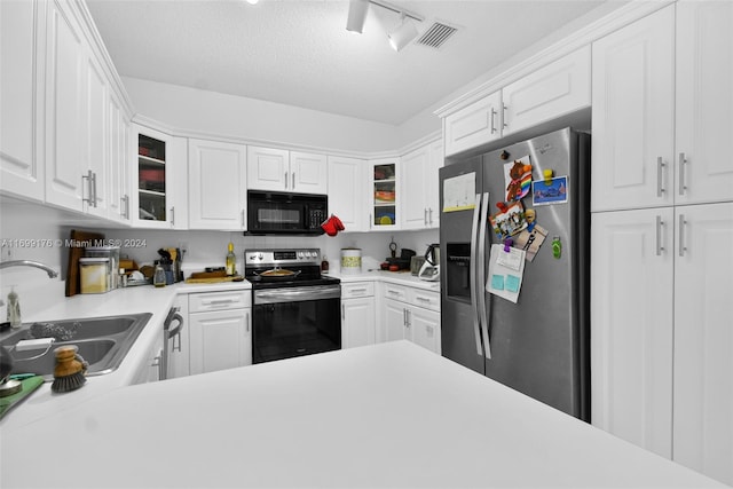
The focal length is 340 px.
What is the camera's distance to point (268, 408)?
466 millimetres

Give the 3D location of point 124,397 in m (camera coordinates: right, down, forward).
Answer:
(-0.35, 0.22, 0.50)

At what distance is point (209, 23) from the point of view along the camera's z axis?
7.20 ft

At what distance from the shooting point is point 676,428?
1301 mm

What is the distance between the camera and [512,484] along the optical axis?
0.32 m

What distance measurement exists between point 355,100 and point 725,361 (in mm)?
3170

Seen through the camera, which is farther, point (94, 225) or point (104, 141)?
point (94, 225)

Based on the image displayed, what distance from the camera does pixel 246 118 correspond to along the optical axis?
3.33 meters

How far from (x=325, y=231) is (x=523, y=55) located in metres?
2.16

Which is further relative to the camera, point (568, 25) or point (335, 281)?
point (335, 281)

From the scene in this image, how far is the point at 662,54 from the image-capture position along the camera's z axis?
1321mm

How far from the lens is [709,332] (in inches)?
47.6

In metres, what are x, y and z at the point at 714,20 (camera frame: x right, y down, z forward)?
(1.22, -0.79, 1.19)

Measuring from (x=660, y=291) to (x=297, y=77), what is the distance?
2.85 m

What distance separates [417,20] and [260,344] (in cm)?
259

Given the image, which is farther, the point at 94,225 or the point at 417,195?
the point at 417,195

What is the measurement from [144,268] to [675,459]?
340cm

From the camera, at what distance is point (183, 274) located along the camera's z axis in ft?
9.97

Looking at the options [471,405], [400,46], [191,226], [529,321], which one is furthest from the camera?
[191,226]

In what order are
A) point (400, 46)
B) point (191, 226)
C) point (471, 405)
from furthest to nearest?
point (191, 226) > point (400, 46) > point (471, 405)

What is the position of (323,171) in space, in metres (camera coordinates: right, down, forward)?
(-0.42, -0.72, 3.34)

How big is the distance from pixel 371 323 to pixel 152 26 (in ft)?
9.21

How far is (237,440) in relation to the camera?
388 mm
